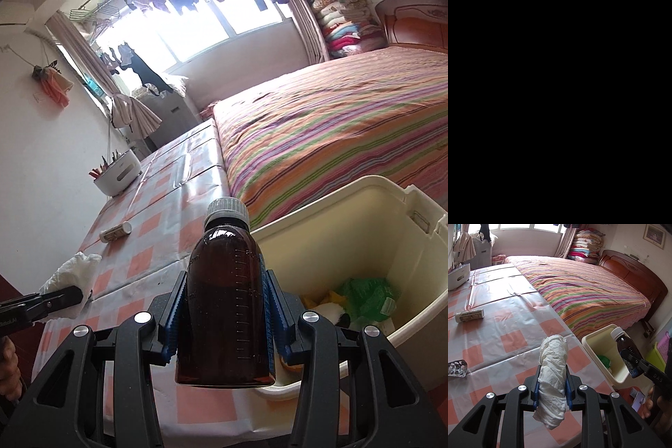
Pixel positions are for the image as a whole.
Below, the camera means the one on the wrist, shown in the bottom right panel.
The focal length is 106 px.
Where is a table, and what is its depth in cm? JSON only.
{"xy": [511, 320], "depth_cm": 28.5}
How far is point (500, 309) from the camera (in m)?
0.309
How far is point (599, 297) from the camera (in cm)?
49.8
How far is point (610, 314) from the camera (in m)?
0.531
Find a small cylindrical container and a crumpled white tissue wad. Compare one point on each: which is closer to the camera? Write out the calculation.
Small cylindrical container: pixel (469, 315), depth: about 23.8 cm
Crumpled white tissue wad: pixel (552, 377), depth: about 8.5 cm
Compare the depths: 8.5 < 23.8
Answer: crumpled white tissue wad
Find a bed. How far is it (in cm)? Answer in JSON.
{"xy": [587, 289], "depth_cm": 51.4}
